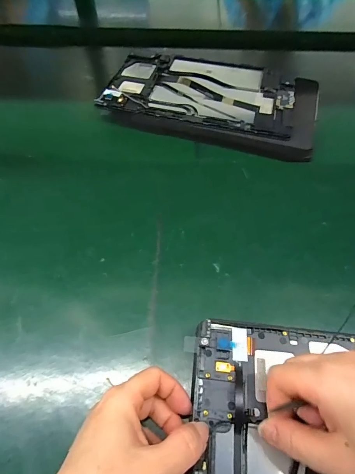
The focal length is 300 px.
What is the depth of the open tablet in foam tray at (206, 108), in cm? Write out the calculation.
Edge pixels: (109, 81), (314, 125)
Actual span: about 27.5 cm
Span in the image = sqrt((314 - 109)^2 + (125 - 81)^2) = 210 px
Distance from the camera = focal length * actual span / span in the image = 300 * 27.5 / 210 = 39.3 cm
